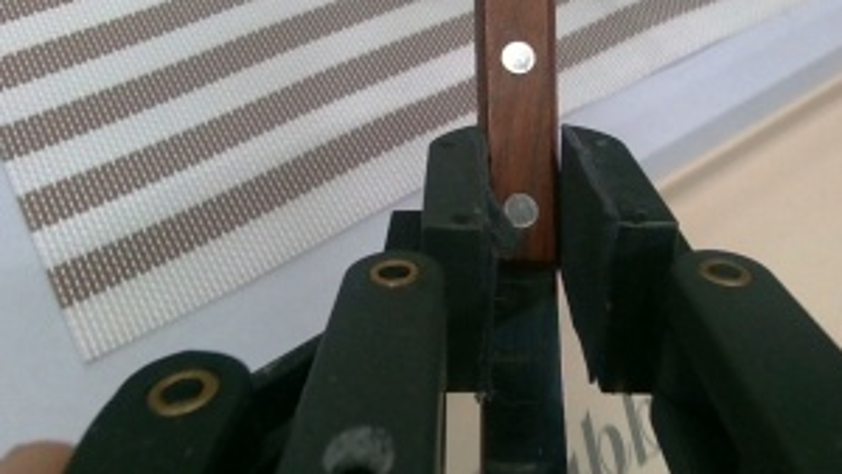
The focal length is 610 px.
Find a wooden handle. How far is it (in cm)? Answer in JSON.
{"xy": [512, 32], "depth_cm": 10.5}
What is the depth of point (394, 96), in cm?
18.6
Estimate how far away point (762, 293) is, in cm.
7.0
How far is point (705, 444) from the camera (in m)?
0.068
